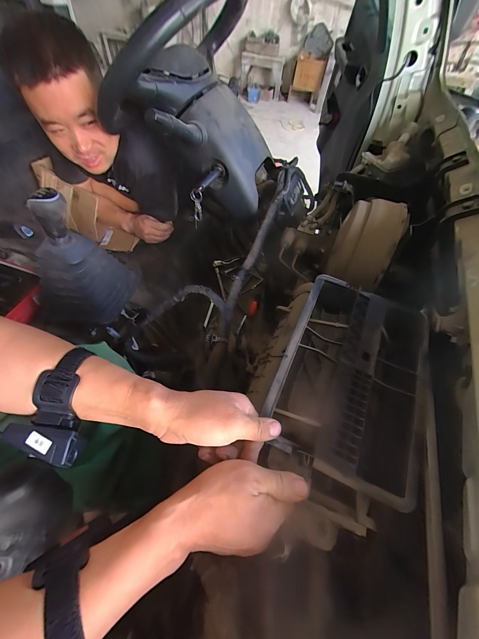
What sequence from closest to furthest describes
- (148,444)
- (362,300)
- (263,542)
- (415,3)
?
(263,542) → (362,300) → (148,444) → (415,3)

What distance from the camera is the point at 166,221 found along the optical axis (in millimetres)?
849

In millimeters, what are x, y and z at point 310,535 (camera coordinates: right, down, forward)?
(73, 223, 276)

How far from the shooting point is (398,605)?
31.4 cm

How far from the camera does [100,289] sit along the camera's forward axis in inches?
20.21

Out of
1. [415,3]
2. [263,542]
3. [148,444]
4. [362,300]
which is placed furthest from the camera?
[415,3]

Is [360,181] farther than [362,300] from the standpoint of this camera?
Yes

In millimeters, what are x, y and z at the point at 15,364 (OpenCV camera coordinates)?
(-223, 45, 267)

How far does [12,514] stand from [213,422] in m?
0.518

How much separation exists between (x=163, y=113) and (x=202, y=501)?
56.9 centimetres

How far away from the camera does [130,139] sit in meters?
0.660

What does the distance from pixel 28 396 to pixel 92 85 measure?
0.640 m

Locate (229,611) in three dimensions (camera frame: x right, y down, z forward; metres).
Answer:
(-0.009, 0.264, 0.243)

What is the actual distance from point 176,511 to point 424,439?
0.276 m

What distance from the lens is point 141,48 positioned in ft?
1.621

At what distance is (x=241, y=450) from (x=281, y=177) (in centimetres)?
56.5

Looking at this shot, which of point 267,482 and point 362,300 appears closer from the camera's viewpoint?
point 267,482

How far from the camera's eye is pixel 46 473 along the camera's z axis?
506 mm

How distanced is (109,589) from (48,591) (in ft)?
0.136

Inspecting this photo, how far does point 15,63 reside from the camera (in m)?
0.504

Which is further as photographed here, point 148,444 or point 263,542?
point 148,444

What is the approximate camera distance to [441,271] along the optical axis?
0.486 metres

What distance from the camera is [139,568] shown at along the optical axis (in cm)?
20.4
